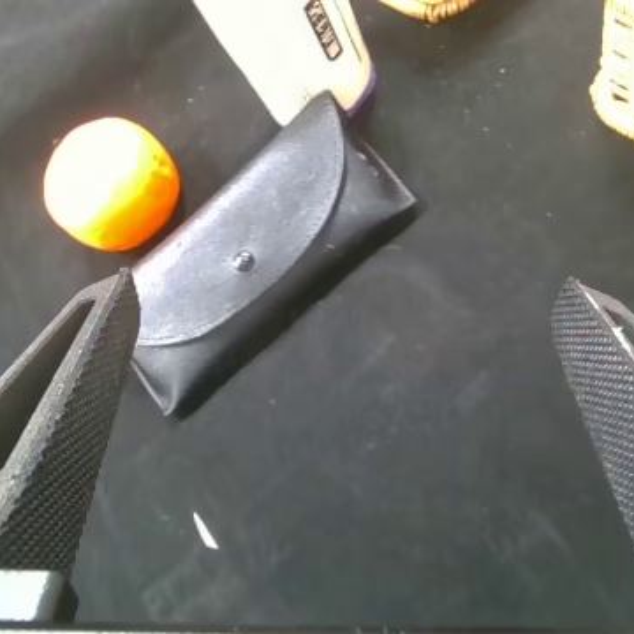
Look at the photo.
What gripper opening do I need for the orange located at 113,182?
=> 75mm
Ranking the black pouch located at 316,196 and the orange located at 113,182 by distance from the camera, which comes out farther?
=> the orange
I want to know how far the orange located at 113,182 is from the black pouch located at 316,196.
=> 117mm
